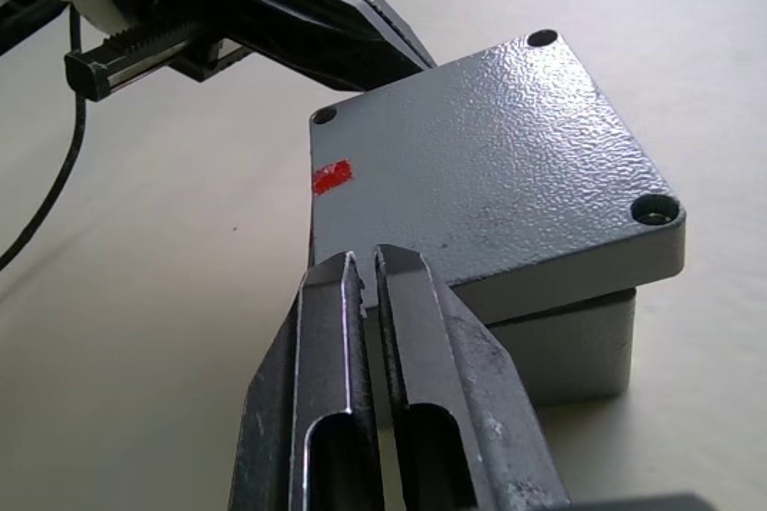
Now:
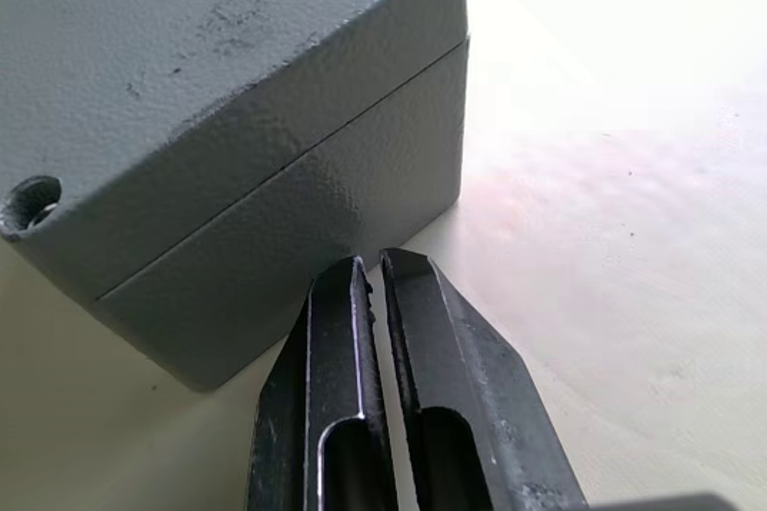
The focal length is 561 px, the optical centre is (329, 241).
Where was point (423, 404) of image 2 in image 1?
on the gripper
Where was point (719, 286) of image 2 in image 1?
out of view
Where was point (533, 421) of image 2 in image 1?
on the gripper
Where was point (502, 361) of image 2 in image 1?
on the gripper
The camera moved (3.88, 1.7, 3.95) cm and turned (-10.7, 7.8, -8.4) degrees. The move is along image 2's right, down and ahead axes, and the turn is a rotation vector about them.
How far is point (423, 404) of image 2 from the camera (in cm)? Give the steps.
In image 1: it moves with the camera, so can't triangulate
Depth ≈ 6.3 cm
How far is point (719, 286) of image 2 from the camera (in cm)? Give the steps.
In image 1: out of view, so can't triangulate
Depth ≈ 10.8 cm
